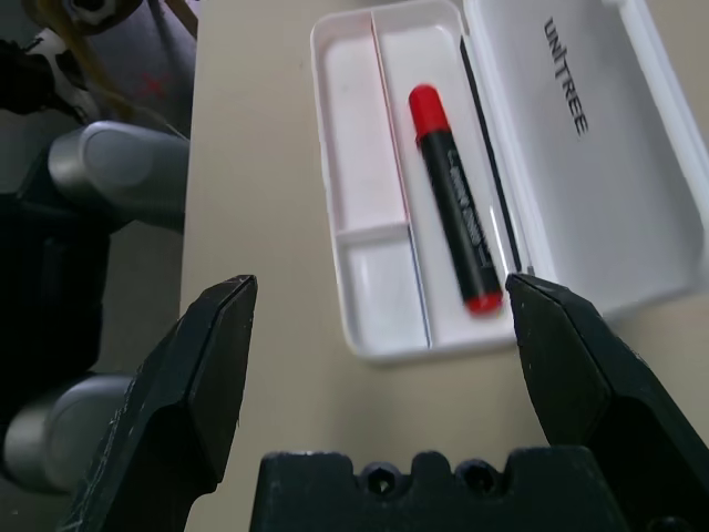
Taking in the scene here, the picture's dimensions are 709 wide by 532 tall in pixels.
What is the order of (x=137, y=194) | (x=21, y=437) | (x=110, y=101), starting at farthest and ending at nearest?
1. (x=110, y=101)
2. (x=137, y=194)
3. (x=21, y=437)

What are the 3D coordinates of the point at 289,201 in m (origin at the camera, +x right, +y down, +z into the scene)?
(-0.031, -0.035, 0.237)

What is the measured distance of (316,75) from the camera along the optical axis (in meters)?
0.254

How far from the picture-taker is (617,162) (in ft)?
0.485

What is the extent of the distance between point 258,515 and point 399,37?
0.268 metres

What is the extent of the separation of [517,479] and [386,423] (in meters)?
0.144

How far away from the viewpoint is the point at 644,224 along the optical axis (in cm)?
13.8

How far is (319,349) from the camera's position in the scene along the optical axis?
21.1 cm

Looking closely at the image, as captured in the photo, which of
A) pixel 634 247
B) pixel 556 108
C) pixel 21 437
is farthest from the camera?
pixel 21 437

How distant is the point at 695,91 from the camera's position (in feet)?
0.743

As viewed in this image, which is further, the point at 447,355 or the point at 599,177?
the point at 447,355

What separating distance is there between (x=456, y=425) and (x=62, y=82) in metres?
1.348

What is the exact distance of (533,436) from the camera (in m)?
0.191

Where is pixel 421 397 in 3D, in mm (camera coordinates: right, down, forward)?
(34, 60, 200)

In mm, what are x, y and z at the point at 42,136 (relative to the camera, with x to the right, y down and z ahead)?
(-881, -373, 1250)

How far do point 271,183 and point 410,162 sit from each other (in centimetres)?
7.6

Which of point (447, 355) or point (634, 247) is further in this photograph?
point (447, 355)

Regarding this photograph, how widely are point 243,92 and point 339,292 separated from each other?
0.460 ft

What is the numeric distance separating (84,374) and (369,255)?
0.285m

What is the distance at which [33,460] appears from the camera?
1.017 ft

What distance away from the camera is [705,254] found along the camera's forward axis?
0.386 feet

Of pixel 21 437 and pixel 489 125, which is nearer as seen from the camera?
pixel 489 125

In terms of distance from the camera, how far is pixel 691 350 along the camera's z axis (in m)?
0.195
